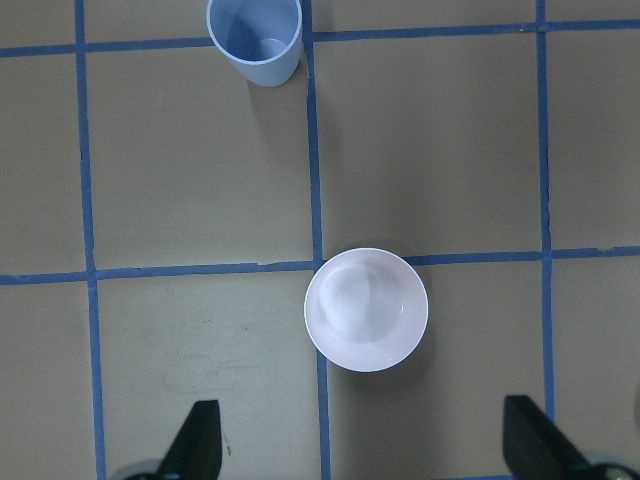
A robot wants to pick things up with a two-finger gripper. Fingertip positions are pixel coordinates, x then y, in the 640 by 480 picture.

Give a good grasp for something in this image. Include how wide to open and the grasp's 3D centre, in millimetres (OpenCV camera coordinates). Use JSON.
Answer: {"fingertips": [[362, 377], [363, 334]], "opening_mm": 44, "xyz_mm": [40, 121, 478]}

